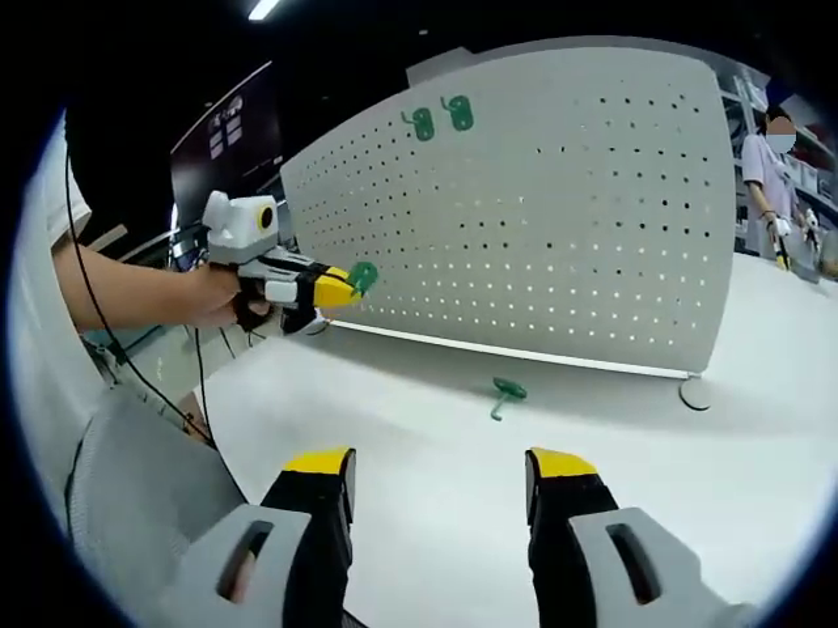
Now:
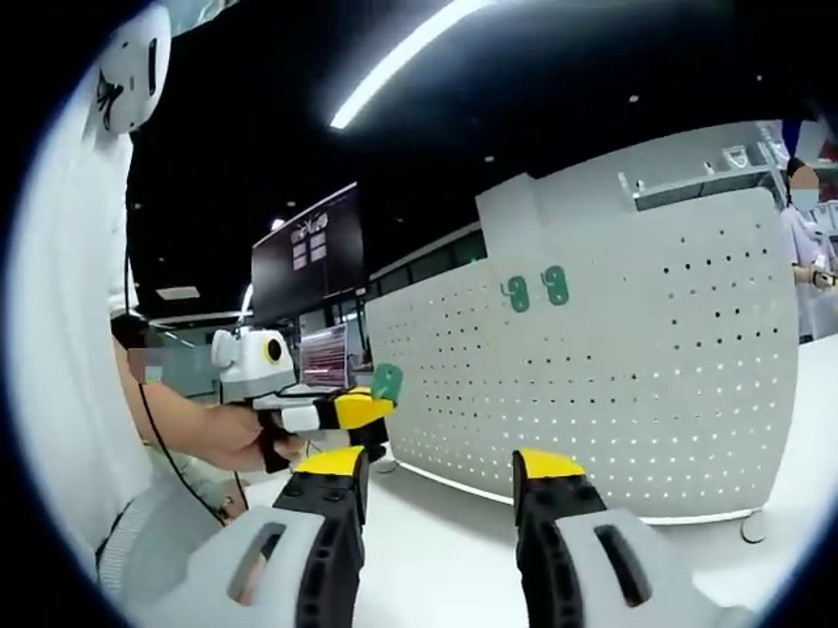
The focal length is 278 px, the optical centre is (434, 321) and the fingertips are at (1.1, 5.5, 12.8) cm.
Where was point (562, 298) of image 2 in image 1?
[466, 124]
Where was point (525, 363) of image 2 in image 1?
[432, 190]
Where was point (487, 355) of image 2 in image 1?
[395, 187]
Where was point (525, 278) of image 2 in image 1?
[430, 109]
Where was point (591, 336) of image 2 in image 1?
[499, 164]
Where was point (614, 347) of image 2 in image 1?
[523, 178]
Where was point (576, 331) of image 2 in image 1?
[484, 157]
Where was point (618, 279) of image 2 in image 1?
[526, 109]
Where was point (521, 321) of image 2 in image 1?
[426, 149]
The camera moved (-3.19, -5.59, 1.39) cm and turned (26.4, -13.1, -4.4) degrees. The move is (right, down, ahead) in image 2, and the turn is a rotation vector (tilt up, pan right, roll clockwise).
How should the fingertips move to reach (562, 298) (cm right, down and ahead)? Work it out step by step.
Same point in image 1: (466, 124)
Lens distortion: too large to triangulate
Depth: about 29.0 cm
Right of the camera: about 14.4 cm
Down from the camera: about -2.6 cm
Offset = (right, down, depth) - fingertips = (14.4, -2.6, 29.0) - (1.1, 5.5, 12.8) = (13.3, -8.1, 16.2) cm
Is that point where the fingertips would close? no
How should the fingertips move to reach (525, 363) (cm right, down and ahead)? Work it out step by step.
Same point in image 1: (432, 190)
Lens distortion: too large to triangulate
Depth: about 33.1 cm
Right of the camera: about 11.3 cm
Down from the camera: about 5.1 cm
Offset = (right, down, depth) - fingertips = (11.3, 5.1, 33.1) - (1.1, 5.5, 12.8) = (10.2, -0.4, 20.3) cm
Is that point where the fingertips would close? no
